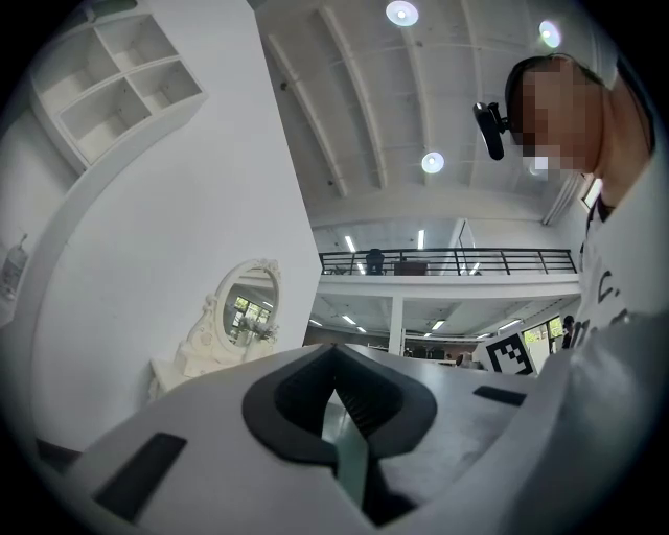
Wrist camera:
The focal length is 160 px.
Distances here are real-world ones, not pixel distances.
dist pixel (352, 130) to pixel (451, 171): 3.30 meters.
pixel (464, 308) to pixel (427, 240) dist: 3.24 meters.
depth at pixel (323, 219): 5.63 meters.
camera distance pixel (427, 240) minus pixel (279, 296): 4.34 meters.
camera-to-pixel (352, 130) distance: 3.68 meters.
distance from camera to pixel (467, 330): 4.35 meters.
